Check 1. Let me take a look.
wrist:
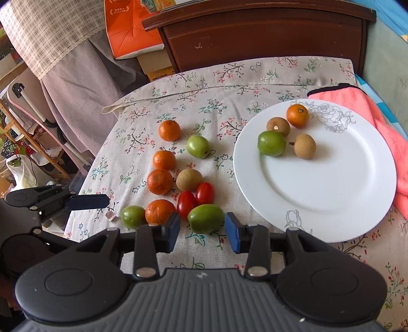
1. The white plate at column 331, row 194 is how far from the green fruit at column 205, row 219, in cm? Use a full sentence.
The actual distance between the green fruit at column 205, row 219 and the white plate at column 331, row 194 is close to 13.1 cm.
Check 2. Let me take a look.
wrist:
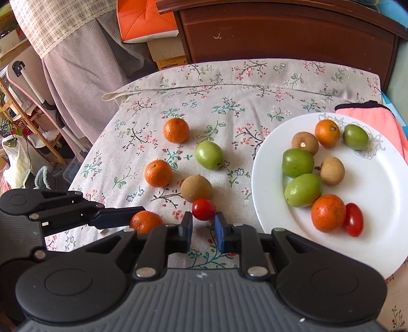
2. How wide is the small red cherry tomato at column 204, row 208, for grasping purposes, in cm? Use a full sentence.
In reality, the small red cherry tomato at column 204, row 208 is 1.8 cm wide.
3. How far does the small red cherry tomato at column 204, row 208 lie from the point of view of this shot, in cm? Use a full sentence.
Relative to the camera, the small red cherry tomato at column 204, row 208 sits at a depth of 14.0 cm.
